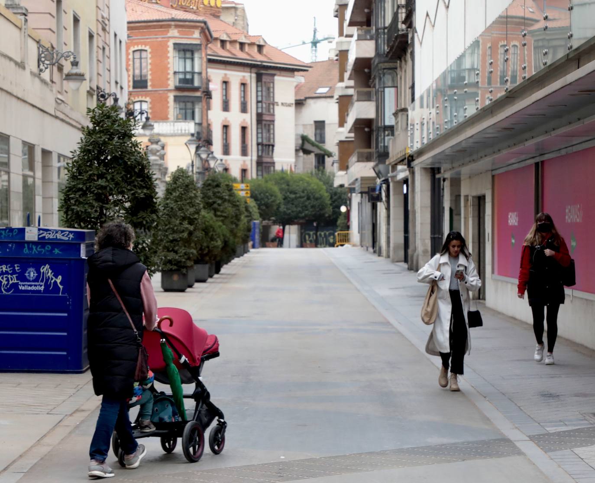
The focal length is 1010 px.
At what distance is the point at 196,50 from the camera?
247 feet

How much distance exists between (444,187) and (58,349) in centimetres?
1695

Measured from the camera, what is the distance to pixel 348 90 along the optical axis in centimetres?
6338

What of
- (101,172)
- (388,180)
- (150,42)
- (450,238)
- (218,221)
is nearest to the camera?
(450,238)

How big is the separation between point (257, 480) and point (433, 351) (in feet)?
14.1

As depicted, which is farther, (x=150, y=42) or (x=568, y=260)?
(x=150, y=42)

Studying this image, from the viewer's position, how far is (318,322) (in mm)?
17859

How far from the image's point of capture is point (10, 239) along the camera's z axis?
1099 centimetres

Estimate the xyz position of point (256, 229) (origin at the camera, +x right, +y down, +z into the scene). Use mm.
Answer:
(-2860, -832, 70375)

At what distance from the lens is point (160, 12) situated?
2987 inches

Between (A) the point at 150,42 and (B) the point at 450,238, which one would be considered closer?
(B) the point at 450,238

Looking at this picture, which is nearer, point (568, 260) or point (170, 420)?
point (170, 420)

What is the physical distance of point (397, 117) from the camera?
1383 inches

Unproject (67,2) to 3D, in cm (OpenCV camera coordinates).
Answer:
(-546, -568, 2394)

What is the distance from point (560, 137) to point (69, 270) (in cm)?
676

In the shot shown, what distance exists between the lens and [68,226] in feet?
44.4

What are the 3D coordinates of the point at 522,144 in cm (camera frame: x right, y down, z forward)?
(341, -147, 1527)

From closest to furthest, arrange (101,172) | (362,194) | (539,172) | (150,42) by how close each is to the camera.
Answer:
(101,172)
(539,172)
(362,194)
(150,42)

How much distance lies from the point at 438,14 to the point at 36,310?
15399 mm

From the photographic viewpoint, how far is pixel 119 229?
23.1ft

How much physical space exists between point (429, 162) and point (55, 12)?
895cm

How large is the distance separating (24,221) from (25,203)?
0.37 m

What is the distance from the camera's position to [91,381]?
36.3 ft
